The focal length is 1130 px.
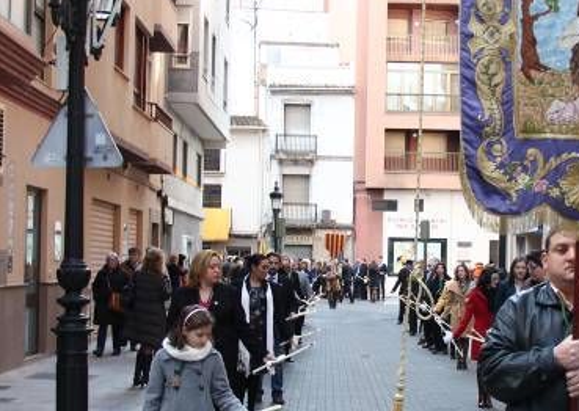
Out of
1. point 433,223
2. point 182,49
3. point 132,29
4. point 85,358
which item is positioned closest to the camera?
point 85,358

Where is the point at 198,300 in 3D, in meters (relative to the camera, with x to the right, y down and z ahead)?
(-0.73, 0.77, 9.26)

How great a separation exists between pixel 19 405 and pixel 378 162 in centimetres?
4046

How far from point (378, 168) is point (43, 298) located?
3510 centimetres

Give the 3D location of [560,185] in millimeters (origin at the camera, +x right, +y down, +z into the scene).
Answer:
(1363, -103, 5615)

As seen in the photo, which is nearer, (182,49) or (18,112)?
(18,112)

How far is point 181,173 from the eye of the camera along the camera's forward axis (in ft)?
116

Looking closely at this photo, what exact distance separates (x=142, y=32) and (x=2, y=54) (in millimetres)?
11767

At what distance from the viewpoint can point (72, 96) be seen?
8737 millimetres

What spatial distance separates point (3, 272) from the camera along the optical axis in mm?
16349

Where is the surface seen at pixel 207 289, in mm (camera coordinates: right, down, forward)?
(-659, 687, 9355)

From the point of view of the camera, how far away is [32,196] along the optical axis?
18.6m

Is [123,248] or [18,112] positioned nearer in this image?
[18,112]

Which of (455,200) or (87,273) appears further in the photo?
(455,200)

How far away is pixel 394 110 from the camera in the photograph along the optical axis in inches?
2084

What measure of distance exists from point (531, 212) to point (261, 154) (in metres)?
52.9

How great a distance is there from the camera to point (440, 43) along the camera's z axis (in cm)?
5108

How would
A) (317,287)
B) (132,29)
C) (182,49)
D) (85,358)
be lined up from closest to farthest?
(85,358) < (132,29) < (182,49) < (317,287)

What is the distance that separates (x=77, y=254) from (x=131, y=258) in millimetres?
11103

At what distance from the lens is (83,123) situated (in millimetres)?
8868

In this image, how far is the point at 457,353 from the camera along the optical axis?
20261 millimetres

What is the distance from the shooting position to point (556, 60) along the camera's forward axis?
5.69m

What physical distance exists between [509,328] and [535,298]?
159mm
